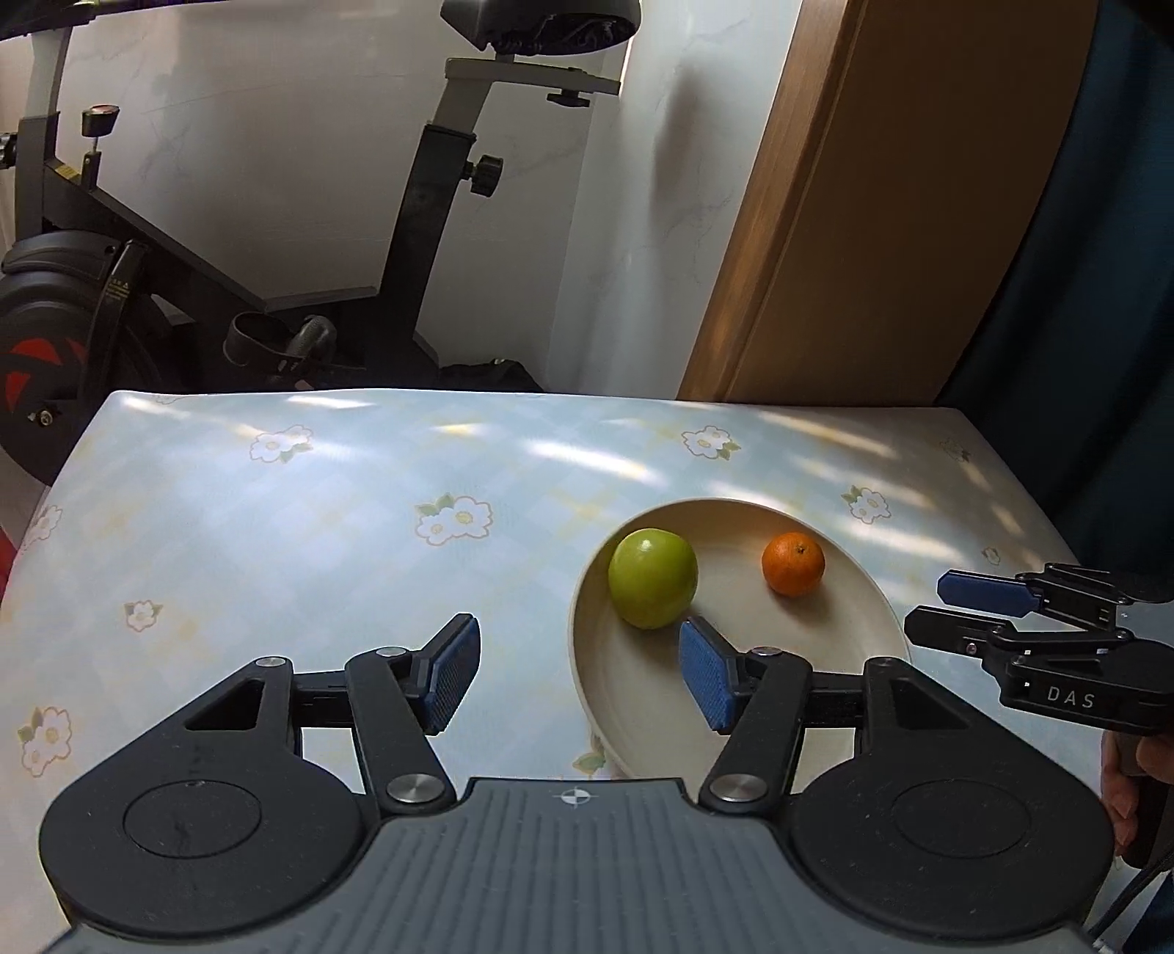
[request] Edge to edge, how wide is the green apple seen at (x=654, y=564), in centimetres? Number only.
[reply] 4.4
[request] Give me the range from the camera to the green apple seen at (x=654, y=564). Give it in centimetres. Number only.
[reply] 26.1
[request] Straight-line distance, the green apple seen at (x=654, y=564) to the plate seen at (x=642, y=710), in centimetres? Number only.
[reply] 7.1
